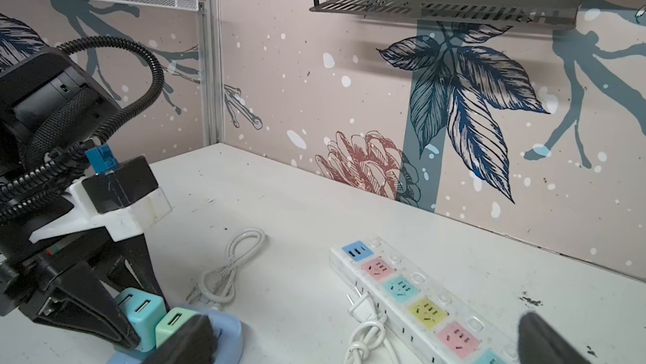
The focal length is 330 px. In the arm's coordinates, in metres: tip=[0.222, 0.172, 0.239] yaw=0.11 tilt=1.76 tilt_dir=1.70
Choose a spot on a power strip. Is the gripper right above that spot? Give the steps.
Power strip: at (464, 348)
Where the gripper would land: below the picture
Offset right in the picture ≈ 0.120 m
Offset up in the picture ≈ 0.191 m
Picture right, in the arm's axes = (cos(yaw), sin(yaw)) = (cos(0.11), sin(0.11)) = (0.994, 0.110)
Picture up, in the arm's axes = (-sin(yaw), cos(yaw)) = (-0.110, 0.994)
Move = offset right × picture right + offset up × picture up = 0.120 × (0.994, 0.110) + 0.191 × (-0.110, 0.994) = (0.098, 0.203) m
Goal = tip + move = (0.222, 0.172) + (0.098, 0.203) = (0.320, 0.375) m
Length of the move = √(0.098² + 0.203²) = 0.225 m
Lined up (within 0.02 m)? 0.225 ≥ 0.02, so no
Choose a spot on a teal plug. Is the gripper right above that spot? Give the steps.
Teal plug: at (140, 305)
Where the gripper would land: below the picture
Offset right in the picture ≈ -0.173 m
Offset up in the picture ≈ 0.155 m
Picture right, in the arm's axes = (cos(yaw), sin(yaw)) = (cos(0.11), sin(0.11)) = (0.994, 0.110)
Picture up, in the arm's axes = (-sin(yaw), cos(yaw)) = (-0.110, 0.994)
Move = offset right × picture right + offset up × picture up = -0.173 × (0.994, 0.110) + 0.155 × (-0.110, 0.994) = (-0.189, 0.135) m
Goal = tip + move = (0.222, 0.172) + (-0.189, 0.135) = (0.033, 0.307) m
Length of the move = √((-0.189)² + 0.135²) = 0.232 m
Lined up (within 0.02 m)? 0.232 ≥ 0.02, so no
